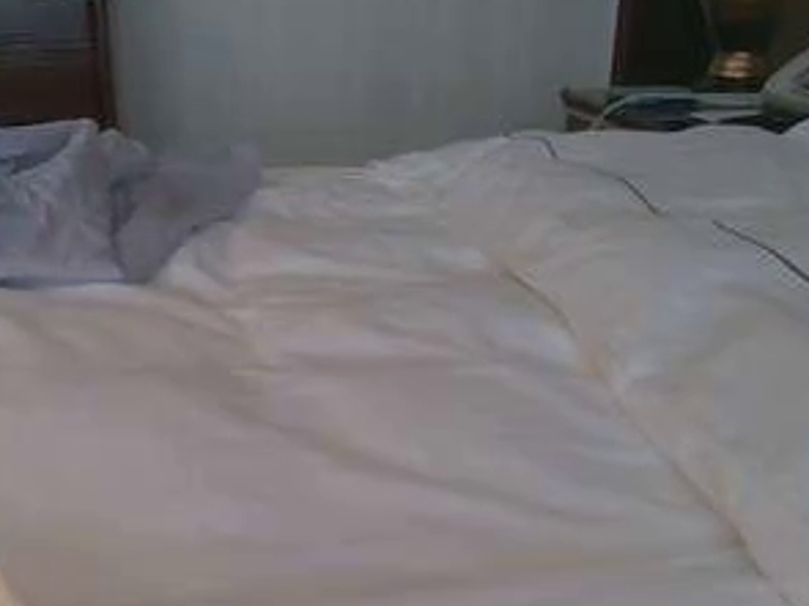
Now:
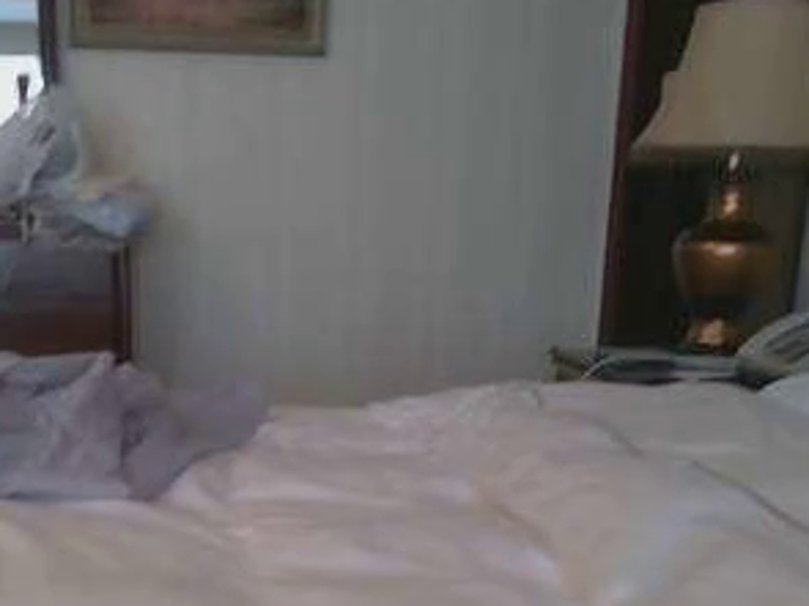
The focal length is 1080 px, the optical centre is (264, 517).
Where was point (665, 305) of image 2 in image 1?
[687, 36]
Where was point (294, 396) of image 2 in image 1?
[289, 150]
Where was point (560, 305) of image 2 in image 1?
[572, 40]
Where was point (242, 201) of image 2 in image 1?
out of view
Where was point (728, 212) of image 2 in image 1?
out of view
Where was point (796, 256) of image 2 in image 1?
out of view
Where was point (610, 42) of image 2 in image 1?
out of view
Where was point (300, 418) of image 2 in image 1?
[297, 181]
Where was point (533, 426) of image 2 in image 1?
[545, 184]
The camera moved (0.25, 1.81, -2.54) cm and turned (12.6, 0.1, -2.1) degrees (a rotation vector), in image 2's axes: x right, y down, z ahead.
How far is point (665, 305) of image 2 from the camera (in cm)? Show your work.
Same point in image 1: (687, 36)
Lens distortion: small
Corrected for the turn = (687, 36) rotated by (-12.6, -0.1, 2.1) degrees = (669, 314)
Disparity in y = 314 - 305 = 9 px, too small to triangulate
Depth ≈ 337.3 cm
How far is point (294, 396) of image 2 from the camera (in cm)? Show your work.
Same point in image 1: (289, 150)
Lens distortion: small
Corrected for the turn = (289, 150) rotated by (-12.6, -0.1, 2.1) degrees = (295, 401)
Disparity in y = 401 - 396 = 5 px, too small to triangulate
Depth ≈ 361.4 cm
